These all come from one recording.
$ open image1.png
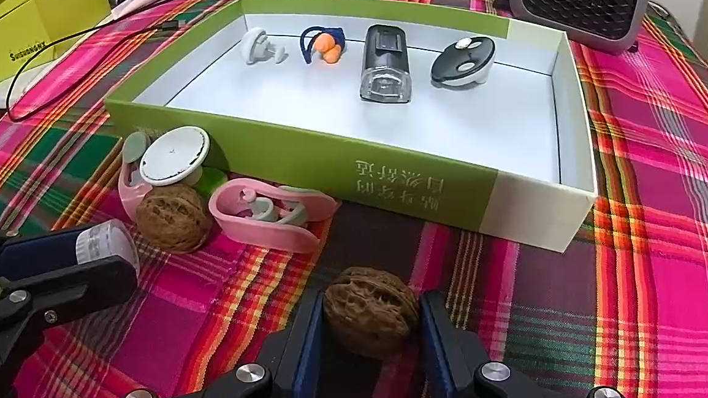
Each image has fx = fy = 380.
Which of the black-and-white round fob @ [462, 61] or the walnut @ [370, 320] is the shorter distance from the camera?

walnut

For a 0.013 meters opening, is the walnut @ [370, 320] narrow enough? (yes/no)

No

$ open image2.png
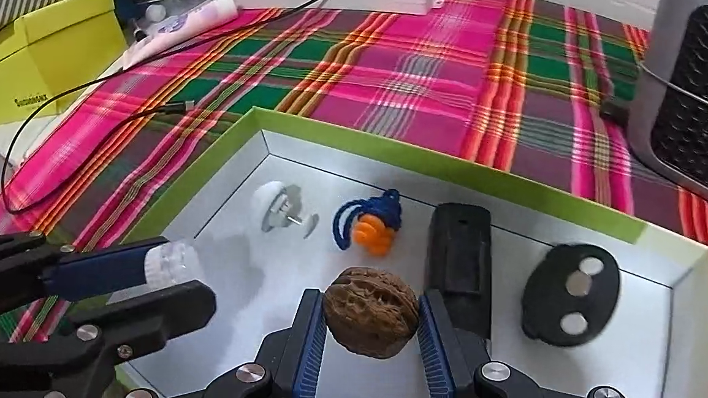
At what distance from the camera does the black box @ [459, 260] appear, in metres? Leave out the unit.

0.14

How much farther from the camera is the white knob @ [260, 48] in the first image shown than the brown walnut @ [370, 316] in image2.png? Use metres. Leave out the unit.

0.13

